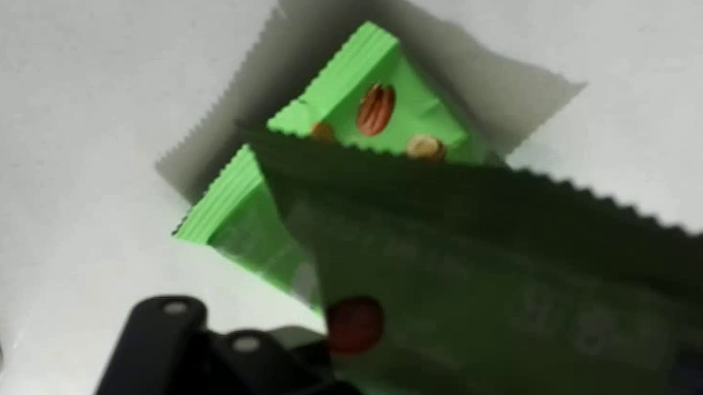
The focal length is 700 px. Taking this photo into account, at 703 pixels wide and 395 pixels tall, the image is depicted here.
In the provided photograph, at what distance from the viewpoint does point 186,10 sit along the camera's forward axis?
184 millimetres

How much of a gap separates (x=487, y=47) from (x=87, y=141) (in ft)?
0.389

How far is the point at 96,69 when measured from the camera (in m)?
0.192

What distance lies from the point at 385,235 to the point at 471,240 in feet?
0.045

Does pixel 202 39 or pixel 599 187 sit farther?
pixel 599 187

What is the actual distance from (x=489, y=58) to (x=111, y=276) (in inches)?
5.61

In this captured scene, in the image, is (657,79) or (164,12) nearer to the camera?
(164,12)

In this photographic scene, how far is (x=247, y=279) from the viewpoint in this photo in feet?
0.789

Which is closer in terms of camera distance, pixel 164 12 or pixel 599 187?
pixel 164 12

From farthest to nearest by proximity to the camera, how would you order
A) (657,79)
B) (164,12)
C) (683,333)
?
(657,79)
(164,12)
(683,333)

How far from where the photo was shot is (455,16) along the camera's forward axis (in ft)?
0.626

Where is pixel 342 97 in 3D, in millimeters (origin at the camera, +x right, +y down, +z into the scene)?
(-3, -27, 192)

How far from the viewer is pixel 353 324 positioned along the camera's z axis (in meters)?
0.114

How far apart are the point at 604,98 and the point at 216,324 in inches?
5.94

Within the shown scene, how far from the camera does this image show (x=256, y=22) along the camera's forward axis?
0.614 feet

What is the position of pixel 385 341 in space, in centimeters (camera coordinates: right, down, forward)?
(0.5, 2.4, 11.4)

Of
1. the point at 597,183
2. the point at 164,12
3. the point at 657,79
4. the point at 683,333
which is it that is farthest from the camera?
the point at 597,183

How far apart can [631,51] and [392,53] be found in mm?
68

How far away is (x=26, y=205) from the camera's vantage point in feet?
0.710

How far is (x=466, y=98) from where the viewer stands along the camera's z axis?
0.675ft

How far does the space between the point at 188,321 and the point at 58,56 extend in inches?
4.03

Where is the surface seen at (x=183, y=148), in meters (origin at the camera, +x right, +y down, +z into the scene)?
(-0.051, -0.015, 0.208)

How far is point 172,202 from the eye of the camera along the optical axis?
220 millimetres
